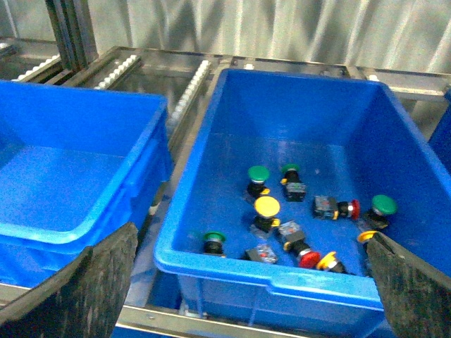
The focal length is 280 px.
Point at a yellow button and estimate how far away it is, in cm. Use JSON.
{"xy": [266, 205], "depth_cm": 47.9}
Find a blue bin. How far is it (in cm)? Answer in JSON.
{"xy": [357, 147], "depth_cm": 64.8}
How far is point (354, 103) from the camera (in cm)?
62.5
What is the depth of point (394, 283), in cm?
8.7
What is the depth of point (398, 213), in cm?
44.7
